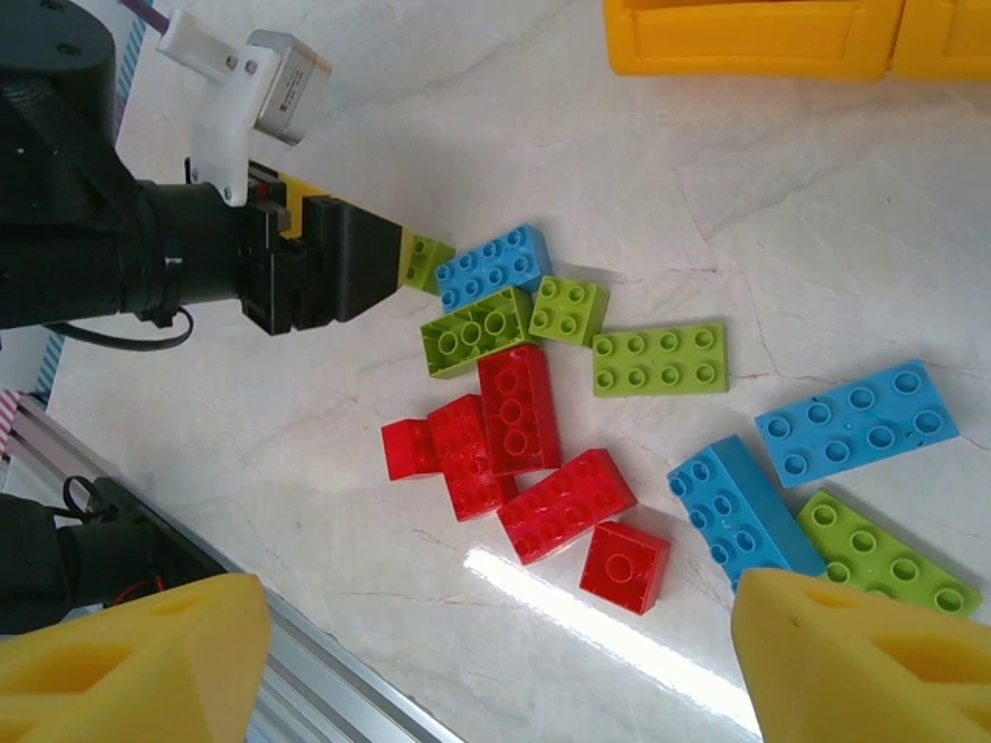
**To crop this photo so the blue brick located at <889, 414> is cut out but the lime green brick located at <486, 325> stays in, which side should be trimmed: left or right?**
right

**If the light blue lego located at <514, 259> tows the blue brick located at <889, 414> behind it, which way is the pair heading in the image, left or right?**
left

